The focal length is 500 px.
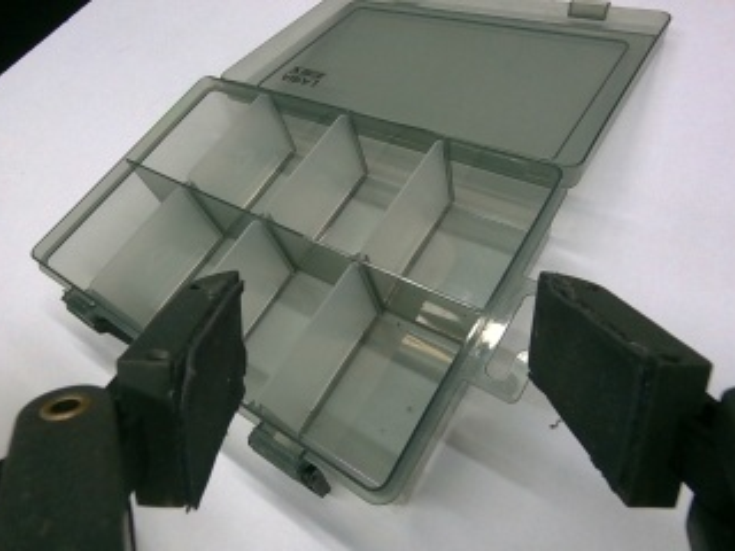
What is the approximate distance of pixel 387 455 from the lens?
0.182m

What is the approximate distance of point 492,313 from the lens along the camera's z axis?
0.528 ft

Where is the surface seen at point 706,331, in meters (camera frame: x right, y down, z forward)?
(0.121, 0.020, 0.183)

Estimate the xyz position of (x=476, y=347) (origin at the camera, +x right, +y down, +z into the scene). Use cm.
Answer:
(3.4, 2.2, 15.7)

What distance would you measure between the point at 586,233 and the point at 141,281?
195mm

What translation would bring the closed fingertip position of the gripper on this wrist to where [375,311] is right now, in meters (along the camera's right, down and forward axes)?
(-0.001, 0.008, 0.095)

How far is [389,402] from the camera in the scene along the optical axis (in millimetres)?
193

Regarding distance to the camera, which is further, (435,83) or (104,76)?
(104,76)

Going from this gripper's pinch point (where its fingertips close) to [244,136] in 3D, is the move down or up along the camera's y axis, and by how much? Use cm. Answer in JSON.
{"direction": "up", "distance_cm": 7.5}

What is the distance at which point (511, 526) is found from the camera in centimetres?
16.4

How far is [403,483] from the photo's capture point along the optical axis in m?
0.144

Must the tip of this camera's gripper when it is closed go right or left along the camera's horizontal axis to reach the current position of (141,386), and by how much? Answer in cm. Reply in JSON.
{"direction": "left", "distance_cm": 3.5}

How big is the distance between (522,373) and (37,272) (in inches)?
10.53

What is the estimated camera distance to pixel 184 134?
0.860ft

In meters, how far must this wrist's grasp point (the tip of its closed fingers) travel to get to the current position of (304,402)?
0.090

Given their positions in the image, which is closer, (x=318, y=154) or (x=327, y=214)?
(x=318, y=154)

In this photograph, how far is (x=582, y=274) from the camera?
0.671 feet

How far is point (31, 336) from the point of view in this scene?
253 millimetres

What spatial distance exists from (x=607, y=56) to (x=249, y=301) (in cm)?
22.2

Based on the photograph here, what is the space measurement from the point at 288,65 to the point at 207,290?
0.832ft

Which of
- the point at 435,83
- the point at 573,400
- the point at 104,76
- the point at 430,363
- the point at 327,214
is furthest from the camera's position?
the point at 104,76

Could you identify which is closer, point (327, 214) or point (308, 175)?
point (308, 175)

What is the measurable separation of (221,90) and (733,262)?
0.804 feet

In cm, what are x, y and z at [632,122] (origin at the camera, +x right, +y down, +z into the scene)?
(12.4, -7.2, 23.8)

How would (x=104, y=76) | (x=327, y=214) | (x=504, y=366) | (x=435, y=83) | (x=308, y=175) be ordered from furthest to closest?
(x=104, y=76) → (x=435, y=83) → (x=327, y=214) → (x=308, y=175) → (x=504, y=366)

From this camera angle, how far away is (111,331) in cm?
21.2

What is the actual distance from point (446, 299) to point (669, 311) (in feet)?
0.289
